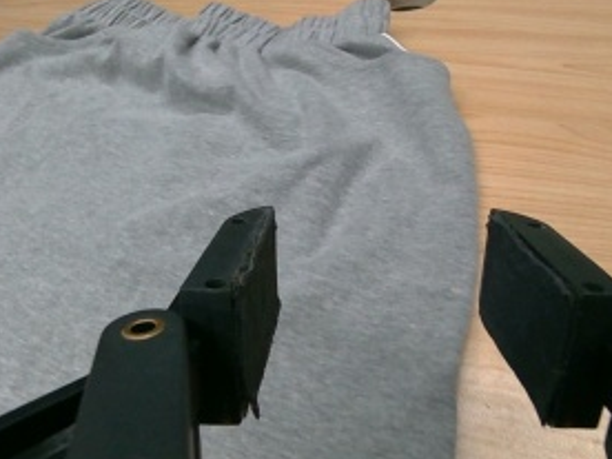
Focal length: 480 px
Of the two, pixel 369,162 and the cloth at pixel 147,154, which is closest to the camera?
pixel 369,162
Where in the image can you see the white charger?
not in view
